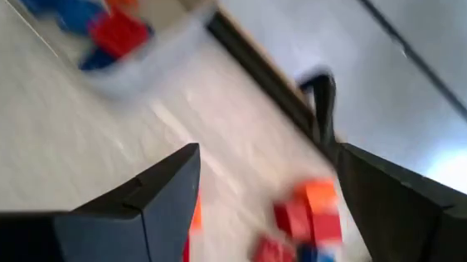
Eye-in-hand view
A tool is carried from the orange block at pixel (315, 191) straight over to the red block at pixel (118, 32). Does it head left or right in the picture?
left
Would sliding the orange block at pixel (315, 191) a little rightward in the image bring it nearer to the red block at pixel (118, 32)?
no
